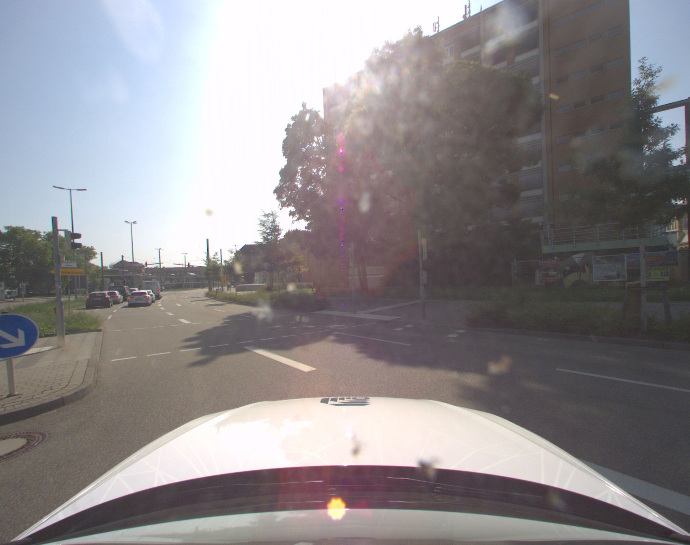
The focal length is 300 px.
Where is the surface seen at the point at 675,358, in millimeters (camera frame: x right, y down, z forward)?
(5989, 1541, 5494)

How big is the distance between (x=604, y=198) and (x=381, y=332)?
686cm

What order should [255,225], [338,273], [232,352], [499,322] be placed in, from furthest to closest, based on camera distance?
[338,273] > [255,225] > [499,322] > [232,352]

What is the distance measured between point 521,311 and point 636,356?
111 inches

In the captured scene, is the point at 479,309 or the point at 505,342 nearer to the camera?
the point at 505,342

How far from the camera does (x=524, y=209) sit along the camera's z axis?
41205 millimetres

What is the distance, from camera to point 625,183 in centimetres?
691

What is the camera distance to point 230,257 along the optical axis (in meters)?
31.5

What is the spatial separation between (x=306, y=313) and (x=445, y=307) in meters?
7.29

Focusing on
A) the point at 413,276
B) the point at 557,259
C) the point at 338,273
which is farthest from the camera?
the point at 338,273

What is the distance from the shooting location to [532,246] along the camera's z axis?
24.9m

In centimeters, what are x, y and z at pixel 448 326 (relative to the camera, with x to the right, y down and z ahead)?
(342, 177, 993)

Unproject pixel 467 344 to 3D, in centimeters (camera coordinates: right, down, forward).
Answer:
(290, 170, 716)

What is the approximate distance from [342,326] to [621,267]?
1365cm

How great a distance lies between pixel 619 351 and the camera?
6041mm

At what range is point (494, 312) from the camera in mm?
9191

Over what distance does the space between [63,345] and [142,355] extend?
2.64 metres

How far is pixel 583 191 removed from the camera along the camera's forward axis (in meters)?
8.36

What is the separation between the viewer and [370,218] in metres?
21.2

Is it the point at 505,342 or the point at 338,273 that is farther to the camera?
the point at 338,273

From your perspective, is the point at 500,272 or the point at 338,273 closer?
the point at 500,272

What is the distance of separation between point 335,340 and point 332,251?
64.8 feet

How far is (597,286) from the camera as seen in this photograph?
1474cm
